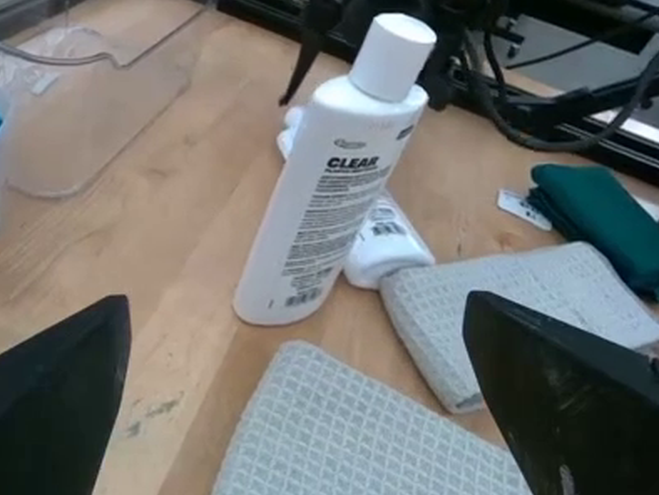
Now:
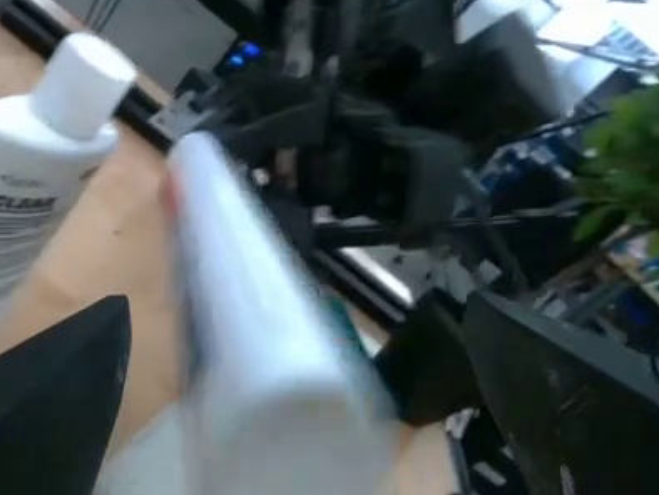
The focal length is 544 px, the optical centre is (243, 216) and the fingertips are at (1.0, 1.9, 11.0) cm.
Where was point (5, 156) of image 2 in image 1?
[337, 125]
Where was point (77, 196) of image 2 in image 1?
[396, 153]
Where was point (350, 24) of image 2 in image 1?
out of view
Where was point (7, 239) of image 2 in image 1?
[342, 196]
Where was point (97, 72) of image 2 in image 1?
[408, 42]
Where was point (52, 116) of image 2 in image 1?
[372, 86]
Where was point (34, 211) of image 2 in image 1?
[361, 170]
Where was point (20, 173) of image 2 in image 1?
[350, 137]
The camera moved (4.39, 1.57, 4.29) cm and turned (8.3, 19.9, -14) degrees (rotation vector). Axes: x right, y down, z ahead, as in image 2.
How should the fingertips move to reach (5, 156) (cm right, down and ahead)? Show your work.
Same point in image 1: (337, 125)
Lens distortion: small
With the camera's turn undone = (337, 125) rotated by (-8.3, -19.9, 14) degrees = (157, 207)
Disparity in x = 157 − 5 = 152 px
Pixels from centre = 157 − 243 = -86 px
Depth = (focal length × move right − pixels from centre × move ahead) ÷ disparity = (544 × 4.39 − (-86) × 4.29) ÷ 152 = (2388.16 − (-368.94)) ÷ 152 = 2757.1 ÷ 152 = 18.1 cm
Right of the camera = (x − centre x) × depth ÷ focal length = (5 − 243) × 18.1 ÷ 544 = -7.9 cm
Down from the camera = (y − centre y) × depth ÷ focal length = (156 − 216) × 18.1 ÷ 544 = -2.0 cm
From the fingertips = (right, down, depth) − fingertips = (-7.9, -2.0, 18.1) − (1.0, 1.9, 11.0) = (-8.9, -3.9, 7.1) cm
If I closed now, would that point be between the fingertips? no
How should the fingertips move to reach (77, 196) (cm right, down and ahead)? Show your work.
Same point in image 1: (396, 153)
Lens distortion: small
With the camera's turn undone = (396, 153) rotated by (-8.3, -19.9, 14) degrees = (205, 248)
Disparity in x = 205 − 77 = 128 px
Pixels from centre = 205 − 243 = -38 px
Depth = (focal length × move right − pixels from centre × move ahead) ÷ disparity = (544 × 4.39 − (-38) × 4.29) ÷ 128 = (2388.16 − (-163.02)) ÷ 128 = 2551.18 ÷ 128 = 19.9 cm
Right of the camera = (x − centre x) × depth ÷ focal length = (77 − 243) × 19.9 ÷ 544 = -6.1 cm
Down from the camera = (y − centre y) × depth ÷ focal length = (196 − 216) × 19.9 ÷ 544 = -0.7 cm
From the fingertips = (right, down, depth) − fingertips = (-6.1, -0.7, 19.9) − (1.0, 1.9, 11.0) = (-7.1, -2.6, 8.9) cm
If I closed now, would that point be between the fingertips? no
